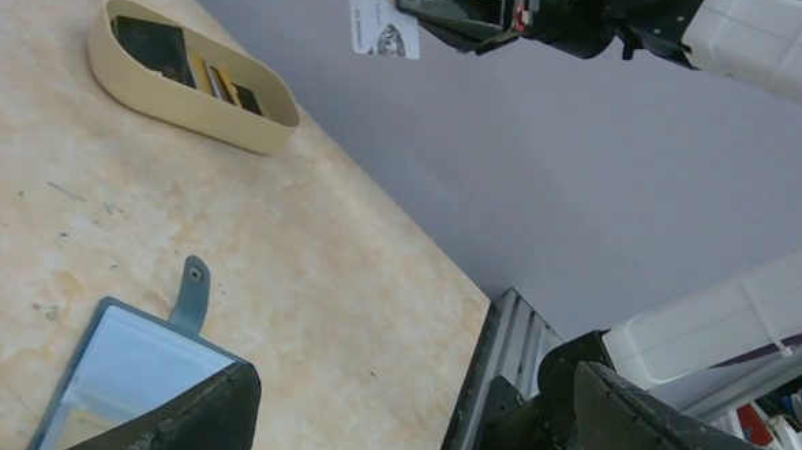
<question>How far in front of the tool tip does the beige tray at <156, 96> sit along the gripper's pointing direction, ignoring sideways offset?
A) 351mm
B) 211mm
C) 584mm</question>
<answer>A</answer>
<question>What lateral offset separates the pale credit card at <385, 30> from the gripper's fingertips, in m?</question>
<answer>left: 0.020m</answer>
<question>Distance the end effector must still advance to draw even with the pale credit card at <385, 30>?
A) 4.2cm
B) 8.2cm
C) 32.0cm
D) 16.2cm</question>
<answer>C</answer>
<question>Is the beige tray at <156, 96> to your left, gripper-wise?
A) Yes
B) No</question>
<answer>A</answer>
